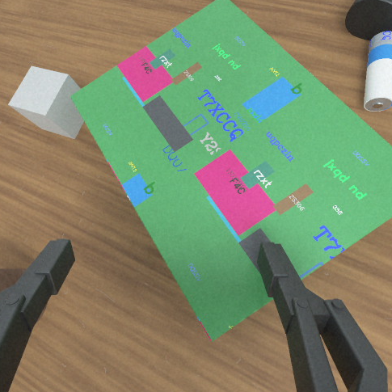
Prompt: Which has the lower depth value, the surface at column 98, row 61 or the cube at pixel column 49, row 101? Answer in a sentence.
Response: Looking at the surface at column 98, row 61 and the cube at pixel column 49, row 101, the camera sits closer to the cube at pixel column 49, row 101.

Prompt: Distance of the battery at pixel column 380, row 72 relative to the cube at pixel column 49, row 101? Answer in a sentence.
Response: Taking depth into account, the cube at pixel column 49, row 101 and the battery at pixel column 380, row 72 are 29.9 centimeters apart.

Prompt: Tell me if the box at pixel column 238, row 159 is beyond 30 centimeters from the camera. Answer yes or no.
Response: No

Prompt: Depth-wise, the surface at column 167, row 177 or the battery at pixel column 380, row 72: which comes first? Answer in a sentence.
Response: In this photo, of the surface at column 167, row 177 and the battery at pixel column 380, row 72, the one closer to the camera is the surface at column 167, row 177.

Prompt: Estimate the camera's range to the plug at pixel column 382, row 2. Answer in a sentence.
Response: As far as I can tell, the plug at pixel column 382, row 2 is 22.1 centimeters from the camera.

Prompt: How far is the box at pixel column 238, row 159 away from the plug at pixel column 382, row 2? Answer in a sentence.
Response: The distance separating the box at pixel column 238, row 159 and the plug at pixel column 382, row 2 is roughly 19.3 centimeters.

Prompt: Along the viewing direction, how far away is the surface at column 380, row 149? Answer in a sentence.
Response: The surface at column 380, row 149 appears at a camera distance of 17.5 centimeters.

